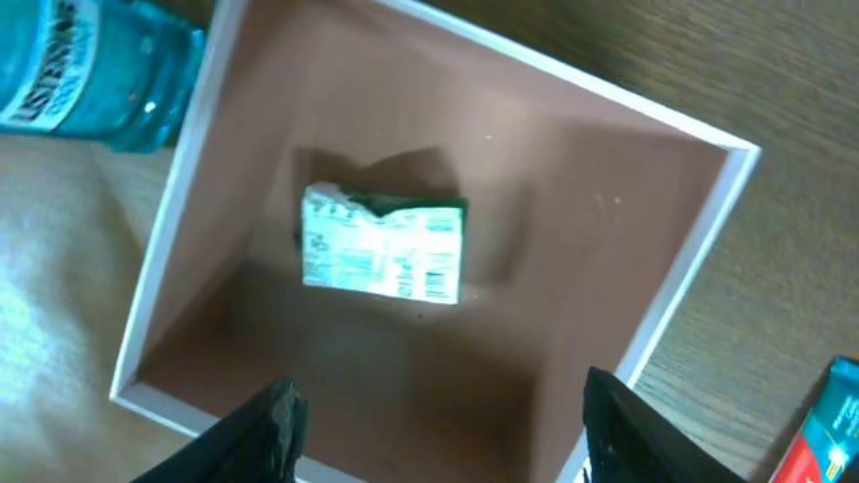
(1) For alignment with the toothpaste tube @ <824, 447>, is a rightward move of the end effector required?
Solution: yes
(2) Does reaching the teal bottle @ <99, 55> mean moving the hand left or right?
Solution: left
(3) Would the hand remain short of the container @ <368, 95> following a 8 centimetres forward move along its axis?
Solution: yes
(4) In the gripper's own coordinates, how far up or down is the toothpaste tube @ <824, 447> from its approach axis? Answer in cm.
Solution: down by 13.6 centimetres
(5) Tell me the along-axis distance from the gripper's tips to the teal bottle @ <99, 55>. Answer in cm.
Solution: 12.4 centimetres
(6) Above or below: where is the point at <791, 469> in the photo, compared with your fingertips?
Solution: below
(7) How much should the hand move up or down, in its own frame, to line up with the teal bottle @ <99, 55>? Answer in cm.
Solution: up by 6.6 centimetres
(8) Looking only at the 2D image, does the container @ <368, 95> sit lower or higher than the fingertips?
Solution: higher
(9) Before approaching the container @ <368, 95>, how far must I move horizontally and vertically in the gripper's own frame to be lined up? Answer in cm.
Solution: left by 3.3 centimetres, up by 4.3 centimetres
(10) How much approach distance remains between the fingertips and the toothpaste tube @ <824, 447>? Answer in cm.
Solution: 10.3 centimetres
